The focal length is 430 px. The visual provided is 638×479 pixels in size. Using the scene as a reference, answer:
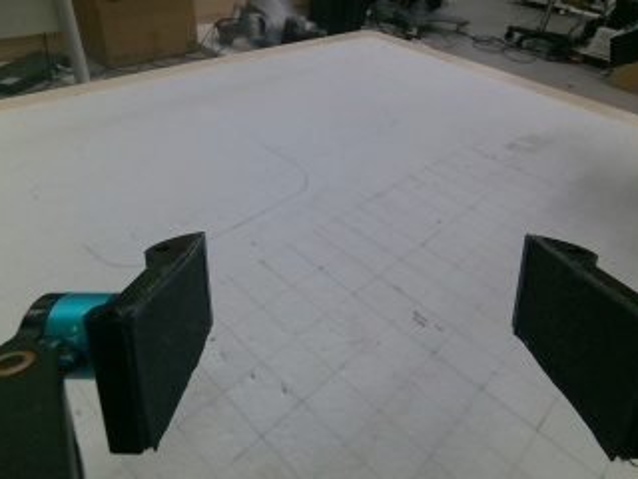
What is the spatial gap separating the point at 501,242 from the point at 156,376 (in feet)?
0.768

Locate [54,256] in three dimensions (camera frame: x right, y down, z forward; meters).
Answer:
(-0.134, 0.009, 0.219)

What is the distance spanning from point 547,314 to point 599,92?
299.4 centimetres

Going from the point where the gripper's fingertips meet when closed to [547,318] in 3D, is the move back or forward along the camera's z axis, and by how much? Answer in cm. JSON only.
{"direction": "back", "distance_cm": 2.3}

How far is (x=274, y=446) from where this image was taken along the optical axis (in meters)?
0.156

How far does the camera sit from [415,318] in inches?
8.20

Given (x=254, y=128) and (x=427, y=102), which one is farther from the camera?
(x=427, y=102)

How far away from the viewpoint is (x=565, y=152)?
1.199ft

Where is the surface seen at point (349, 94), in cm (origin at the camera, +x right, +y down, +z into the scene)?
(3.0, -14.1, 42.3)

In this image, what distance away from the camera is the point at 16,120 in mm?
327

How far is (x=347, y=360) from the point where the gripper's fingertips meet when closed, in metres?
0.086

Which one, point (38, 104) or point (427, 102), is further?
point (427, 102)

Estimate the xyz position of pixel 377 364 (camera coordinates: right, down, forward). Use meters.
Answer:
(0.025, 0.054, 0.187)

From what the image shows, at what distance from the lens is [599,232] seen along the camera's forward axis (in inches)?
10.93

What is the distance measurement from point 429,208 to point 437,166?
6.0cm

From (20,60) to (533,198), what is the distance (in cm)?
237.9

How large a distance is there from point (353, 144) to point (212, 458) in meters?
0.252

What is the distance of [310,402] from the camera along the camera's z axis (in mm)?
170

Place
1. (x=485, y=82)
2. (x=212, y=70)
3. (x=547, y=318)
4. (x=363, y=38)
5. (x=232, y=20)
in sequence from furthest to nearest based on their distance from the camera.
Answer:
(x=232, y=20)
(x=363, y=38)
(x=485, y=82)
(x=212, y=70)
(x=547, y=318)

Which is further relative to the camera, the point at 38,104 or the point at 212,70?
the point at 212,70

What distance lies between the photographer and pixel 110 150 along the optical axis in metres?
0.303

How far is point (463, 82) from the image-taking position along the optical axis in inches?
18.99

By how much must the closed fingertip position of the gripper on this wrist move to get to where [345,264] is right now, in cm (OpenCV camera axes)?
(0.4, 0.6, 12.0)

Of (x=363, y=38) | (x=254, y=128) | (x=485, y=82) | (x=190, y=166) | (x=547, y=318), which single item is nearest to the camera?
(x=547, y=318)

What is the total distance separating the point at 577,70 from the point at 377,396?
3334 mm

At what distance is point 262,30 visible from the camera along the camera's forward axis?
234.5 cm

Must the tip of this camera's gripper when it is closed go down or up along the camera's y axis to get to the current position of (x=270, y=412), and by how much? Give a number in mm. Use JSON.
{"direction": "down", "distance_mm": 59}
